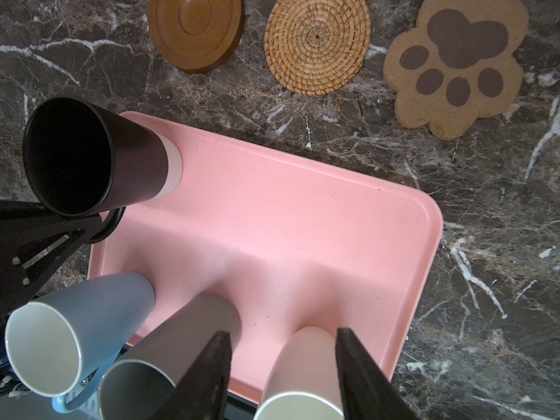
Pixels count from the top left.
[INFO] forward TCP travel left to the pink tray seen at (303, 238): 16 centimeters.
[INFO] L/R of the black mug w.r.t. gripper: Left.
[INFO] Up/down (gripper camera) from the gripper axis to the black mug: Up.
[INFO] the black mug depth: 19 centimeters.
[INFO] the pink tray left/right of gripper: Right.
